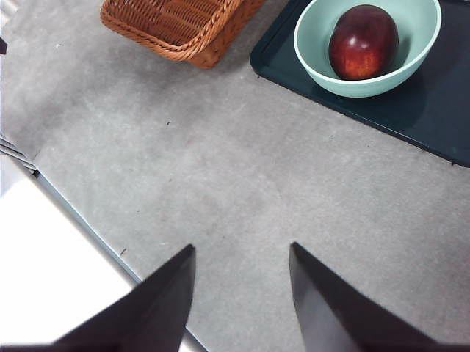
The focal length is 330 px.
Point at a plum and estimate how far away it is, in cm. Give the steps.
Position in the image: (362, 41)
Opposite edges: (329, 42), (397, 42)
Size in the image = 397 - 329 = 68 px
True size ≈ 5.8 cm
Distance from the camera = focal length × true size / size in the image = 330 × 5.8 / 68 = 28.1 cm
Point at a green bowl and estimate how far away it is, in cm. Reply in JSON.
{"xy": [315, 63], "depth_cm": 32.0}
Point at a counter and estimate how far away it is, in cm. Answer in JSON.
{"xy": [219, 176], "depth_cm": 35.3}
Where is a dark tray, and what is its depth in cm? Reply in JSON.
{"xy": [440, 124], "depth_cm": 29.0}
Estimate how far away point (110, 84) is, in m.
0.473
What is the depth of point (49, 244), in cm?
40.7
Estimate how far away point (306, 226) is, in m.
0.302
